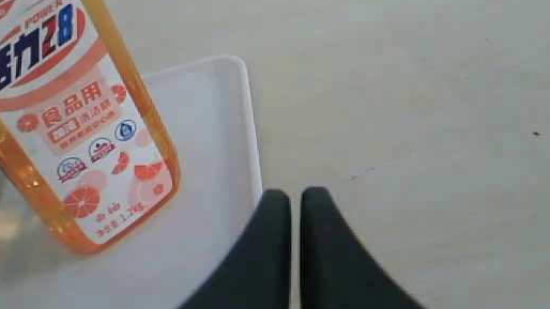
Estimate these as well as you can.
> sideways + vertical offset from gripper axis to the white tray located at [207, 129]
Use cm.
The sideways and vertical offset from the gripper's axis to the white tray located at [207, 129] is 7 centimeters to the left and 11 centimeters down.
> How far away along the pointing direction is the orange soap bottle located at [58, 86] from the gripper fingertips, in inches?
For the fingertips to be even with the orange soap bottle located at [58, 86], the arm must advance 7 inches.
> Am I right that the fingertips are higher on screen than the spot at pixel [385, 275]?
Yes.
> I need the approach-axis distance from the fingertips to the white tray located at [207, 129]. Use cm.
Along where the gripper points, the separation between its tips and the white tray located at [207, 129] is 29 centimeters.
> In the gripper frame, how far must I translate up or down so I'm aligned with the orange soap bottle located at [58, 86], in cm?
The TCP, moving up or down in the gripper's own frame to center on the orange soap bottle located at [58, 86], needs to go 3 centimeters down.
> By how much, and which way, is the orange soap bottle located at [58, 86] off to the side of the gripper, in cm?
Relative to the jaws, the side-to-side position of the orange soap bottle located at [58, 86] is 13 centimeters to the left.
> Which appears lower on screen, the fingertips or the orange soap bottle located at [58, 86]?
The fingertips are lower in the image.
